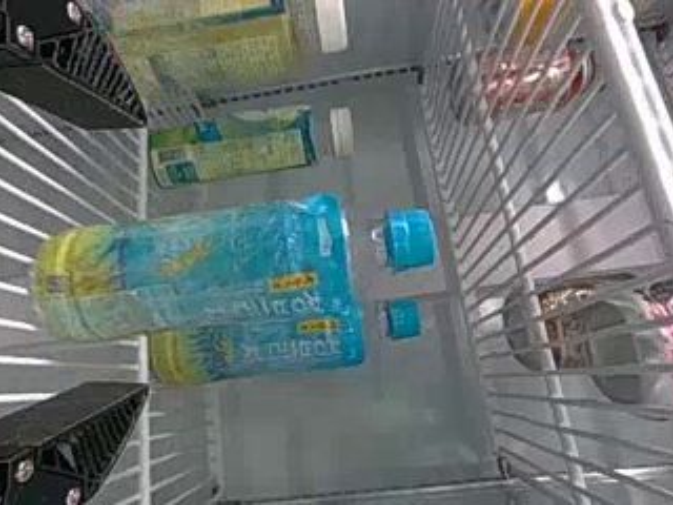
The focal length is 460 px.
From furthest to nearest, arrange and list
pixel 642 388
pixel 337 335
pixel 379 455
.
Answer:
1. pixel 379 455
2. pixel 337 335
3. pixel 642 388

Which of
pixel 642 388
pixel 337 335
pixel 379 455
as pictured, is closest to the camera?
pixel 642 388

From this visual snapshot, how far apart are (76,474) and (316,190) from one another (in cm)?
45.8

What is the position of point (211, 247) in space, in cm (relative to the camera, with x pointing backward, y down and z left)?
(-22.0, -0.3, 6.1)

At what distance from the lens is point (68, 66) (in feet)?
0.437

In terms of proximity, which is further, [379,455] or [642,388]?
[379,455]

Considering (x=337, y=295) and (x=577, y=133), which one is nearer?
(x=337, y=295)

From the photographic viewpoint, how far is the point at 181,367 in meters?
0.335

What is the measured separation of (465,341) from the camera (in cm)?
49.9

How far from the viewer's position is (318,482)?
0.464m

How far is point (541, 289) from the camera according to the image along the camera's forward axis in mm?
292

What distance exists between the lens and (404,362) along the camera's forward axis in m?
0.496

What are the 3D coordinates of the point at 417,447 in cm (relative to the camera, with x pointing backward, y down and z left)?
(-46.9, 19.8, -8.1)

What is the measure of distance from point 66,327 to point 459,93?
35.7 cm

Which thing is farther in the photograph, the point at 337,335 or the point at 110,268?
the point at 337,335

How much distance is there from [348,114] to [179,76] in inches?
6.31

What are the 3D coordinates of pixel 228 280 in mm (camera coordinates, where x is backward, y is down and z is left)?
(-219, 14, 53)

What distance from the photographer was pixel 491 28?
1.024ft

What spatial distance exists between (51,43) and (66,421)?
0.109 metres

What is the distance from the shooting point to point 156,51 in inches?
10.53

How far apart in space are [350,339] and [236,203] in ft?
0.929

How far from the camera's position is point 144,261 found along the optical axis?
0.727 ft

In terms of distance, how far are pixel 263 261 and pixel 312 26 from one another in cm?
15.3
